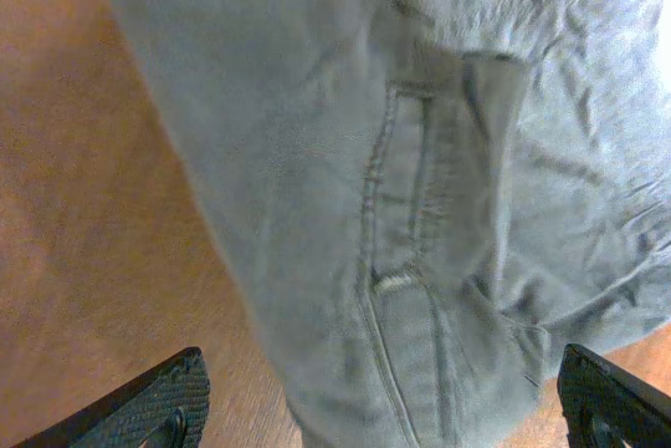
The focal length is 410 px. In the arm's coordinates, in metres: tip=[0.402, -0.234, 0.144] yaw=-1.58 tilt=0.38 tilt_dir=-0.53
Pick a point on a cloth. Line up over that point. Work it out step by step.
Cloth: pixel (464, 219)
Where the gripper would land: (336, 249)
Offset right in the image ≈ 0.074 m
Offset up in the image ≈ 0.018 m
Image right, in the arm's axes = (cos(yaw), sin(yaw)) = (cos(-1.58), sin(-1.58)) = (-0.009, -1.000)
Image up, in the arm's axes = (-sin(yaw), cos(yaw)) = (1.000, -0.009)
Move = offset right · image right + offset up · image up = 0.074 · (-0.009, -1.000) + 0.018 · (1.000, -0.009) = (0.017, -0.074) m
Goal = tip + move = (0.402, -0.234) + (0.017, -0.074) = (0.419, -0.308) m
Distance to move = √(0.017² + (-0.074)²) = 0.076 m
Lined up to begin with (within 0.02 m)? 0.076 ≥ 0.02, so no
